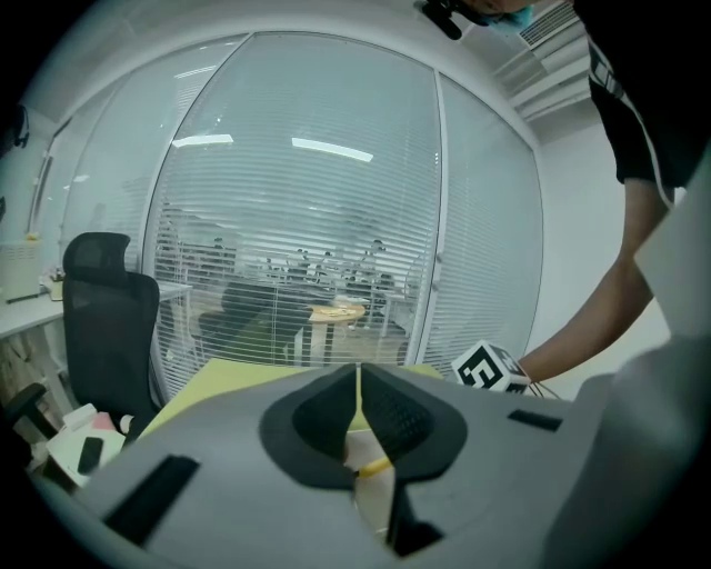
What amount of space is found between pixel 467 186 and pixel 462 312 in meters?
0.56

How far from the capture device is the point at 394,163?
0.52 meters

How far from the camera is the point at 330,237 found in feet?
1.66

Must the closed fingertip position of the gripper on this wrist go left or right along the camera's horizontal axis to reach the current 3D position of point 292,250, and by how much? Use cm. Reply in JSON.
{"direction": "left", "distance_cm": 20.0}

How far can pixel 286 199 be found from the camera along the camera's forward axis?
45.8 cm

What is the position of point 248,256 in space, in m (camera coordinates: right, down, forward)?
(-0.327, -0.083, 0.455)

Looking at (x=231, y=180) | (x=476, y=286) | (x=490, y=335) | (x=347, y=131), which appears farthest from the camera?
(x=490, y=335)

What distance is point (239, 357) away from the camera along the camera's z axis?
0.48m

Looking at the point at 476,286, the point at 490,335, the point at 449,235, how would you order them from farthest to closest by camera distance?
the point at 490,335 > the point at 476,286 > the point at 449,235

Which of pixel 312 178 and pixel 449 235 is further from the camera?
pixel 449 235

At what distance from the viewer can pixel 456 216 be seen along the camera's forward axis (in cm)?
59.9

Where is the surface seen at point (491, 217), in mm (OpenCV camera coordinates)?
(661, -324, 654)

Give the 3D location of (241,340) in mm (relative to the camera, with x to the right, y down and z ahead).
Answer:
(-378, 189, 476)

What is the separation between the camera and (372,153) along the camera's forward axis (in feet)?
1.64

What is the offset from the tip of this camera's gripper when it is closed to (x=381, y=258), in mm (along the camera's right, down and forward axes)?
(78, -138, 441)

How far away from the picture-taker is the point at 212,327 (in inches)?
17.64

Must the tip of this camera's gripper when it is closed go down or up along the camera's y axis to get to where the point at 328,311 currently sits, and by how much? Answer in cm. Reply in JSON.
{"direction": "down", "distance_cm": 3.8}

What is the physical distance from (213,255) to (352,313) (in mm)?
487

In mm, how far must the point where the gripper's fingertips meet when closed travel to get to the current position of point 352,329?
461

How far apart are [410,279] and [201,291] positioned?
71.2cm

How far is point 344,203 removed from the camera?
19.73 inches

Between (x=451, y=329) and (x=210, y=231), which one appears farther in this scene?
(x=451, y=329)

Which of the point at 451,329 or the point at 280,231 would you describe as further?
the point at 451,329

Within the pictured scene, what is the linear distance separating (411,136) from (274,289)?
2.525 ft

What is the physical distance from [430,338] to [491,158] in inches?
39.53

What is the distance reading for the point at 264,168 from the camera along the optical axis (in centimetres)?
42.6

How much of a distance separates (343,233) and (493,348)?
469 mm
